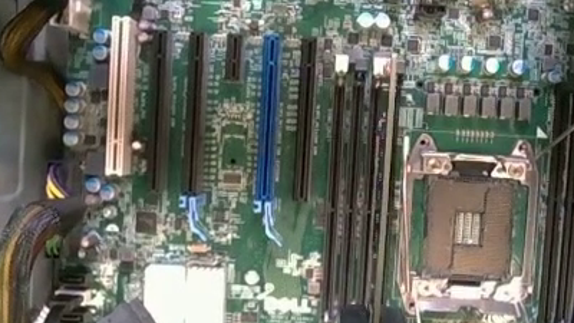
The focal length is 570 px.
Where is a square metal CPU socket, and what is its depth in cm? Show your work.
Pixel: (471, 213)
Opposite edges: (466, 280), (471, 181)
Span in pixels = sqrt((471 - 466)^2 + (280 - 181)^2) = 99 px
True span ≈ 5.6 cm
Distance from the camera = focal length * true span / span in pixels = 570 * 5.6 / 99 = 32.2 cm
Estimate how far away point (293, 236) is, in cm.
31.8
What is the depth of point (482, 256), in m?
0.319
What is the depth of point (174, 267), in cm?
31.4
